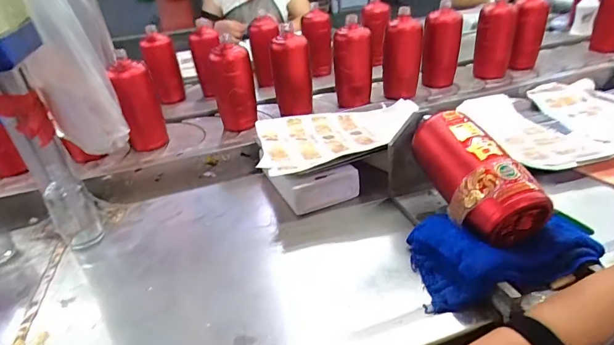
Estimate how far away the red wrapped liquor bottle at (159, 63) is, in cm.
102.7
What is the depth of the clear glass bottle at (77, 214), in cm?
55.4
